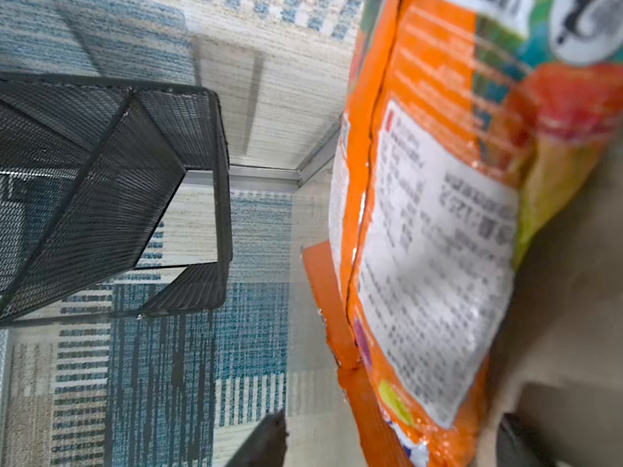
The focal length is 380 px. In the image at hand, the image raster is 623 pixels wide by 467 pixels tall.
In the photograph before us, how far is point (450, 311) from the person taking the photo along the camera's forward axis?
73 mm

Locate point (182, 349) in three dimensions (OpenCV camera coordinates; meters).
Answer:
(-0.189, 0.166, 0.645)

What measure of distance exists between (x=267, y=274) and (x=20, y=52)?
0.426 metres

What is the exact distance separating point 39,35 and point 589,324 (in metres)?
0.325

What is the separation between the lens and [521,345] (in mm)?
87

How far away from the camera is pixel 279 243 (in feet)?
2.197

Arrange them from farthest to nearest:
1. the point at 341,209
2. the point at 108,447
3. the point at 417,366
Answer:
the point at 108,447
the point at 341,209
the point at 417,366

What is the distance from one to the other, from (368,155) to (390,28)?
0.097 ft

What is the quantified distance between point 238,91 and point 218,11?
0.106 m

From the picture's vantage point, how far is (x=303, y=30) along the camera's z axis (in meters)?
0.211

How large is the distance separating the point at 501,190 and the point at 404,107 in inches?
1.18

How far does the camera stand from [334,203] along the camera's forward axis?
5.65 inches

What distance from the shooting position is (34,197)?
1.923ft

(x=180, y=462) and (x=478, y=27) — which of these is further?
(x=180, y=462)

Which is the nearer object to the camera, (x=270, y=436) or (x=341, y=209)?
(x=270, y=436)

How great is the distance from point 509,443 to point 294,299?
448mm

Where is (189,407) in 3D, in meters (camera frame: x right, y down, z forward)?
(-0.178, 0.250, 0.646)

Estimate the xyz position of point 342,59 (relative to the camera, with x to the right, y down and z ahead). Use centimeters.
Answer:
(2.0, -10.1, 23.3)

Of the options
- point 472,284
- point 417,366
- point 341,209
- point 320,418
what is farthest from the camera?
point 320,418

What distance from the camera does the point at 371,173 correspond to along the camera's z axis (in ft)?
0.325

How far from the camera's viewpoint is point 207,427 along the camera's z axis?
25.60 inches

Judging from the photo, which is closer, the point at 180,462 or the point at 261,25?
the point at 261,25

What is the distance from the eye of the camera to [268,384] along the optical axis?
2.181 feet
